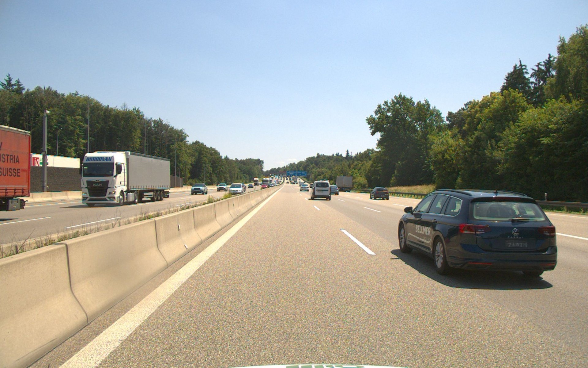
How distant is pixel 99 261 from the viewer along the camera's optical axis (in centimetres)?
603

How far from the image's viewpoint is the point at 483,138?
61518 mm

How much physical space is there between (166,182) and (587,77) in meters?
39.8

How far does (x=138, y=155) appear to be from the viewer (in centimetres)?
4053

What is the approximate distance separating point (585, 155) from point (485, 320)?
48.1 m

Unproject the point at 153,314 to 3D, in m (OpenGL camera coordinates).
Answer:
(-1.65, -1.45, -5.62)

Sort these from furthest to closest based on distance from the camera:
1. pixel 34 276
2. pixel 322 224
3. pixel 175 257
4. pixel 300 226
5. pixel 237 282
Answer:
pixel 322 224, pixel 300 226, pixel 175 257, pixel 237 282, pixel 34 276

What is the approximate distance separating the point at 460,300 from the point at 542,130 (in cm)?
4506

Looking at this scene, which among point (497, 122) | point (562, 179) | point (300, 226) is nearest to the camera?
point (300, 226)

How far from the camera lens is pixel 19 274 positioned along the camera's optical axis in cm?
425

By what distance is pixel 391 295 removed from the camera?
22.5 ft

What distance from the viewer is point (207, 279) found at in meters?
7.78

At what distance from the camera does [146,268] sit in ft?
24.8

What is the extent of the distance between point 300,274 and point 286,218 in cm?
1243

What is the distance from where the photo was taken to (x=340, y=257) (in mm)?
10331

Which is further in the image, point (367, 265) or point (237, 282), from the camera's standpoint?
point (367, 265)

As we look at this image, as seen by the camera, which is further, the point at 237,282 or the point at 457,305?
the point at 237,282

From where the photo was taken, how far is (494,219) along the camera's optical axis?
6916 mm

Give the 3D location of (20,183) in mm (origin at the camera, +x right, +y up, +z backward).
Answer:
(-12868, -108, -22849)

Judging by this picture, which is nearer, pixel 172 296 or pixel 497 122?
pixel 172 296

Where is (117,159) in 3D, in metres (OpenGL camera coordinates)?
(-13.52, 1.55, -36.78)

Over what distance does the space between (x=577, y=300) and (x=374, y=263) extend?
11.9ft

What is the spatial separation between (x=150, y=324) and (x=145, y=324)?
54 mm
